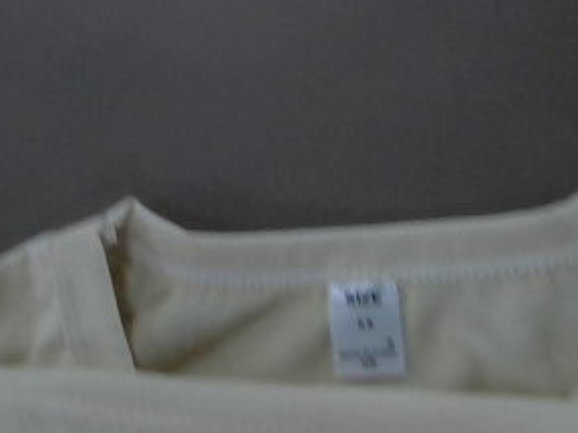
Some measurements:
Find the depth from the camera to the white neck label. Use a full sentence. From where the picture was taken, the white neck label is about 27.1 centimeters away.
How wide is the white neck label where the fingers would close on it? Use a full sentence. The real-world width of the white neck label is close to 2.0 centimeters.
